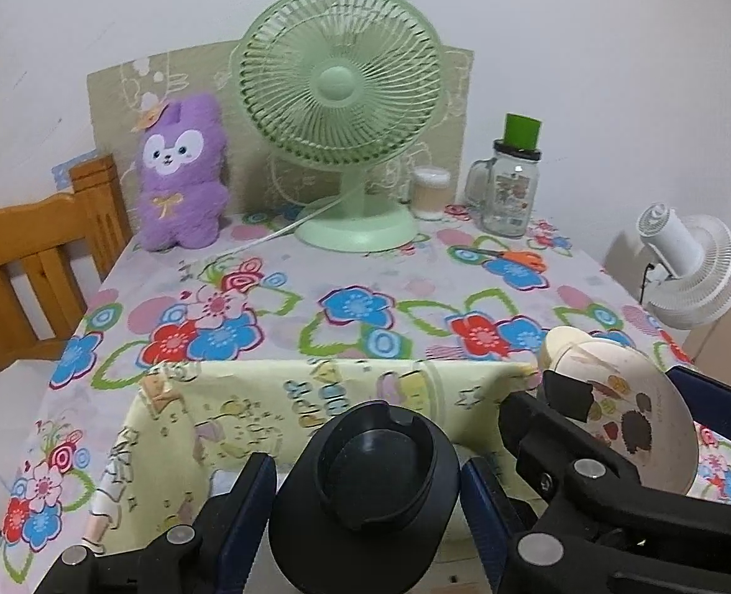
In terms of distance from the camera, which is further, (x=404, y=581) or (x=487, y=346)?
(x=487, y=346)

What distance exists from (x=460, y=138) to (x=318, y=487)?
624 millimetres

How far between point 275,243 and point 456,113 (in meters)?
0.366

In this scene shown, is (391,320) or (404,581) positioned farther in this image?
(391,320)

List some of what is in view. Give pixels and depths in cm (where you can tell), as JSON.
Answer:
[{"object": "black dish", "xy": [365, 513]}, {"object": "yellow cartoon-print bin", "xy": [237, 420], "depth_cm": 18.3}]

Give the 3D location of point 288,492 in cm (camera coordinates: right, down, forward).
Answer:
(-2.2, 5.5, 9.6)

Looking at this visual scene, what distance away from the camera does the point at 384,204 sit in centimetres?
56.1

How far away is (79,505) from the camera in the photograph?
7.10 inches

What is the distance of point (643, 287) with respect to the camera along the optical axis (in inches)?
26.20

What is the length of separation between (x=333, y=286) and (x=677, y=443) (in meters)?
0.352

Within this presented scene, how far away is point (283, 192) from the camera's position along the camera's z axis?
0.592 metres

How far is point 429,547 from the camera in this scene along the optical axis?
8.4 centimetres

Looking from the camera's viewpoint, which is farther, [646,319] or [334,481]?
[646,319]

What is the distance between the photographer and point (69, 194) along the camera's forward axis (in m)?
0.453

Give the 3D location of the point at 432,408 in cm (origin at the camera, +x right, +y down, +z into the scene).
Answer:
(3.4, 5.5, 18.4)

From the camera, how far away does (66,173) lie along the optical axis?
460 mm

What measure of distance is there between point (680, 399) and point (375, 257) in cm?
38.5

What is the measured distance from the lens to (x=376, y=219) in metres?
0.513
